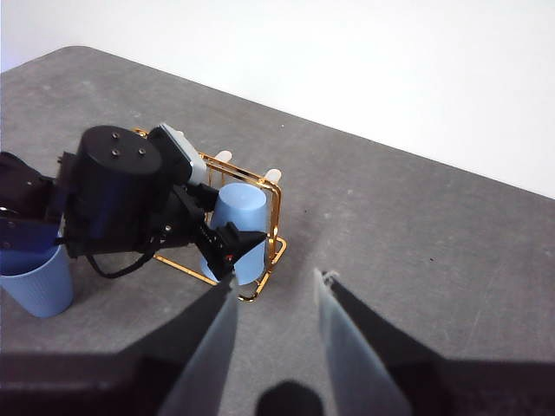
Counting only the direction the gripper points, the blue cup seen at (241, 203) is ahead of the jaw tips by 0.251 m.
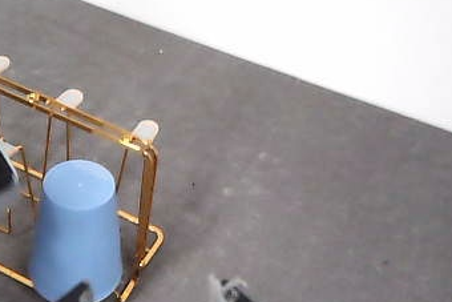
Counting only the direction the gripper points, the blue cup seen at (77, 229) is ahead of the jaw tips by 0.292 m.
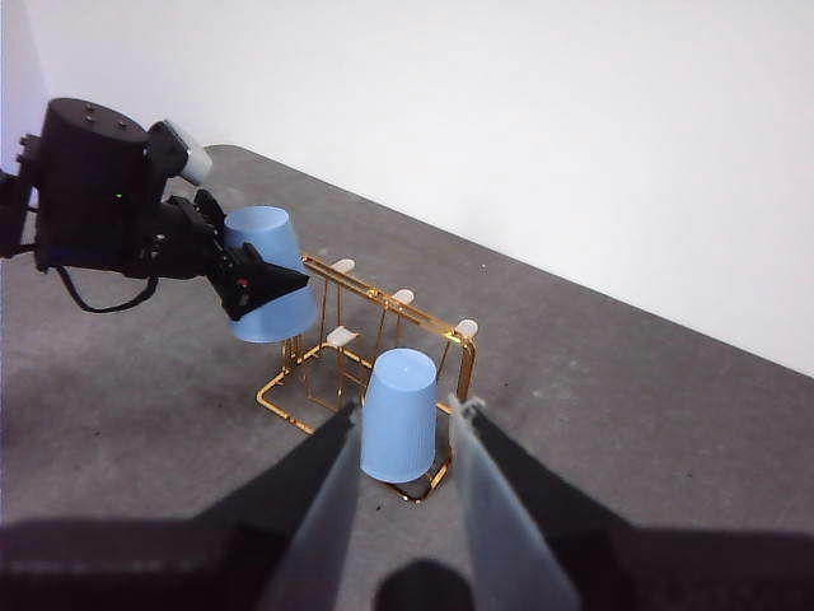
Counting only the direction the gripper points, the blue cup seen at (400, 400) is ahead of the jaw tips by 0.310 m.
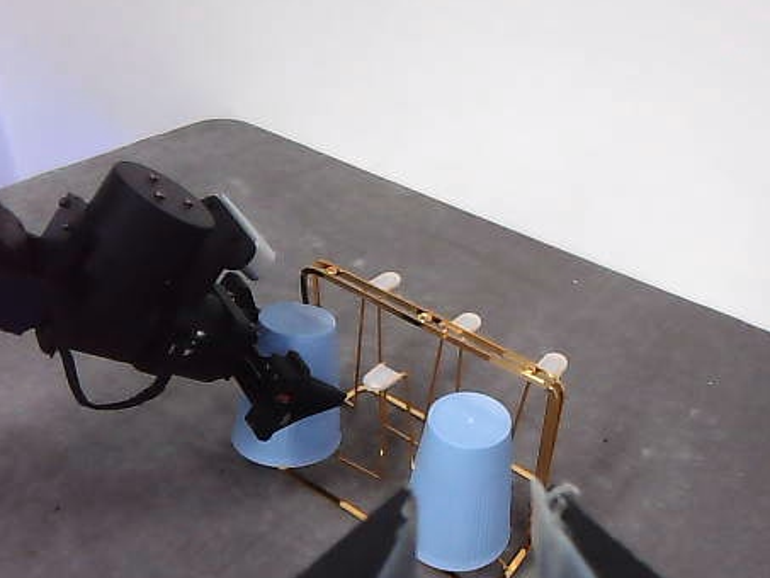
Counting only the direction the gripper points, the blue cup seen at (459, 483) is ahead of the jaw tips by 0.317 m.
